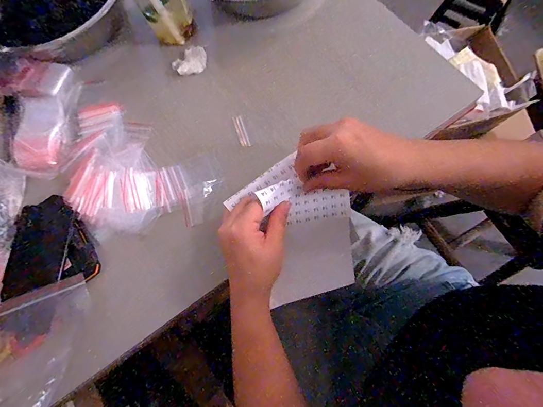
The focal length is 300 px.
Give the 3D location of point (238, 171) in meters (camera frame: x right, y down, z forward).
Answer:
(-0.044, -0.042, 0.405)

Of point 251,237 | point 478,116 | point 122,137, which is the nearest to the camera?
point 251,237

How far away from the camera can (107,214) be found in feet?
1.264

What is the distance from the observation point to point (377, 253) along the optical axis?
1.697 feet

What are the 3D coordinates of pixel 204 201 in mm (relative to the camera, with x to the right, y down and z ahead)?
(-87, -3, 396)

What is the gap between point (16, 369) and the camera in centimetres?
33.8

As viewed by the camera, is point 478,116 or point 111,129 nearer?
point 111,129

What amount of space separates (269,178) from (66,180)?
0.911 ft

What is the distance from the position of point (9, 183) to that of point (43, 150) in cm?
6.1

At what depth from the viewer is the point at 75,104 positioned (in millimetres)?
461

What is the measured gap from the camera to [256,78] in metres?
0.453

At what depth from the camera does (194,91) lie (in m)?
0.447

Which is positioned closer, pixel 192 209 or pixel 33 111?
pixel 192 209

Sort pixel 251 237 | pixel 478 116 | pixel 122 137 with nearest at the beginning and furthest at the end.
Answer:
pixel 251 237, pixel 122 137, pixel 478 116

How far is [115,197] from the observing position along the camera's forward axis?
0.391 metres

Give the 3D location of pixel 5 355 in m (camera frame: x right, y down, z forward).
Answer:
(-0.296, 0.169, 0.338)

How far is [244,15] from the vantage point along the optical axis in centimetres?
47.2

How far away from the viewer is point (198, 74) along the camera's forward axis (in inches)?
17.86

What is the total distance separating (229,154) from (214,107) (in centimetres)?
7.9

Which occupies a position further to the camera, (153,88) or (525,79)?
(525,79)

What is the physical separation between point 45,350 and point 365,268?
445 millimetres

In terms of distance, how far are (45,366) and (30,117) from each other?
33.1 cm

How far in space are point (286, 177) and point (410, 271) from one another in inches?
11.57
